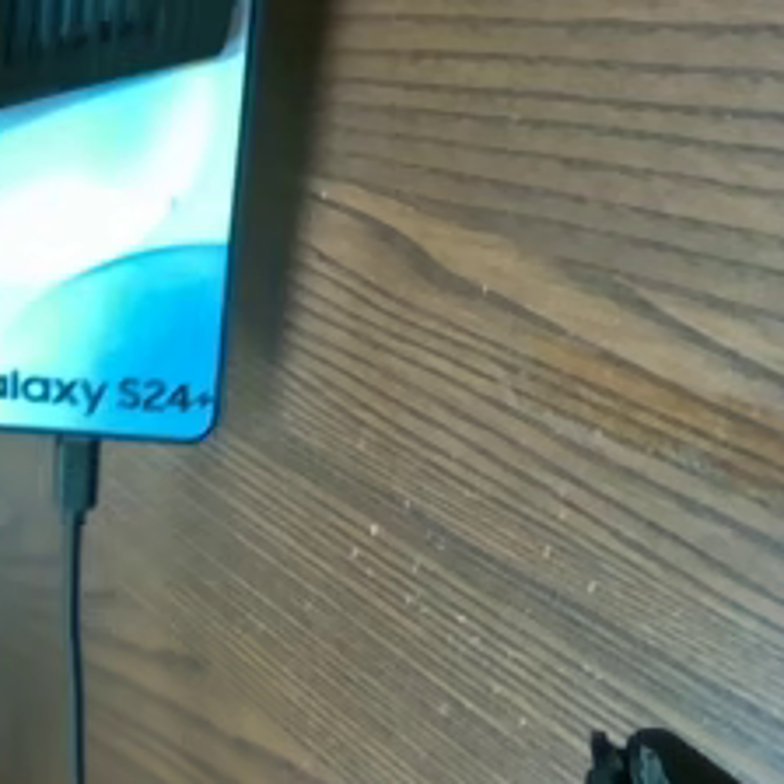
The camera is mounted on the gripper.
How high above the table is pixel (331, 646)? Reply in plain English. It's 0.0 inches up.
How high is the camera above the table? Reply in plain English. The camera is at 8.3 inches.
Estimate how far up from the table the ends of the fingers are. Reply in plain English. The drop is 6.0 inches.
